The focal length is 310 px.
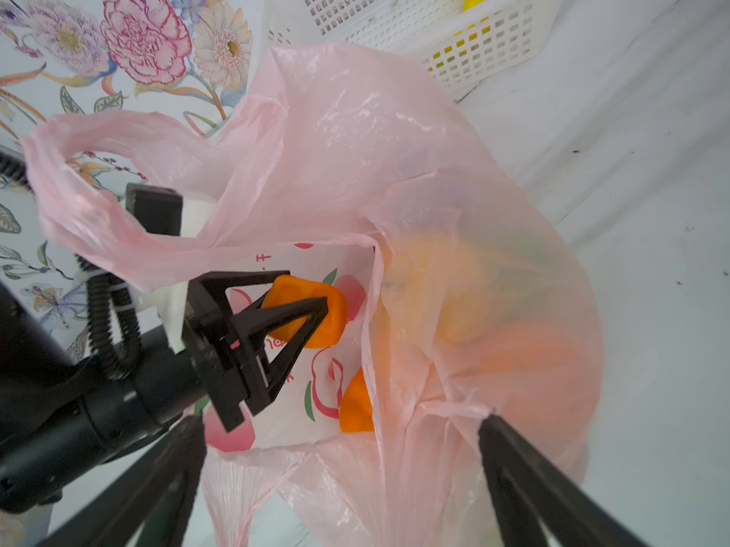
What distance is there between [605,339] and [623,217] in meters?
0.091

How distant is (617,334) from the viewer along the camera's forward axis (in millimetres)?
242

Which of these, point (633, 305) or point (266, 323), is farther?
point (633, 305)

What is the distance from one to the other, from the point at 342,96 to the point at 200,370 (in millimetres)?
161

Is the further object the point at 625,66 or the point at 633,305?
the point at 625,66

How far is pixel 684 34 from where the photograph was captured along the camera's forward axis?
26.9 centimetres

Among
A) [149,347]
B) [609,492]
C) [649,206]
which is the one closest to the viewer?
[149,347]

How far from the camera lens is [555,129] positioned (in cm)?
29.6

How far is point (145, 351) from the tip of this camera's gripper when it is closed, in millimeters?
139

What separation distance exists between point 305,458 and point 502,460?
0.429ft

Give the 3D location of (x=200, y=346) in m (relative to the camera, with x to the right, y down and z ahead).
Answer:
(-0.092, 0.038, 0.164)

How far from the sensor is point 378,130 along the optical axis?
6.90 inches

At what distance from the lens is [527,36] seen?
0.284 meters

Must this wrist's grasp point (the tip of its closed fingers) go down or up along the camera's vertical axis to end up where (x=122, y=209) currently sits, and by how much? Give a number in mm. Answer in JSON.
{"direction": "up", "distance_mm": 71}

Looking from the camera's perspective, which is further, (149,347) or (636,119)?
(636,119)

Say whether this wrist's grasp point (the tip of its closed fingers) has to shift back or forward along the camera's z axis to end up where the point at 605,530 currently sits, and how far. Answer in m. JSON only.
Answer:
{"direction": "back", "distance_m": 0.035}

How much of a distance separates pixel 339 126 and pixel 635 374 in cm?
25.5

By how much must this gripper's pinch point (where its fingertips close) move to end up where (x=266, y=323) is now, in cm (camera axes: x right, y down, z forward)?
(-5.7, -1.7, 9.8)

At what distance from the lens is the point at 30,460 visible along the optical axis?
140 mm

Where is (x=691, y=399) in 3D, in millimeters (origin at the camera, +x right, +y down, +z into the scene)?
(208, 75, 219)

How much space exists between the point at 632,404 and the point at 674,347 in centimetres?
4.5

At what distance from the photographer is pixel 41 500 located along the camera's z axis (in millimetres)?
149

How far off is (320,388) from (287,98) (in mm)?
212

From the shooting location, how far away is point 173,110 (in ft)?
1.897

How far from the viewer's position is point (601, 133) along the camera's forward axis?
278mm

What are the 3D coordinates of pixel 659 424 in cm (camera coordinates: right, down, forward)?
(19.2, 9.2, 22.2)

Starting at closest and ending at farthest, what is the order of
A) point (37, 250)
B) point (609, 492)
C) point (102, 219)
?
point (102, 219), point (609, 492), point (37, 250)
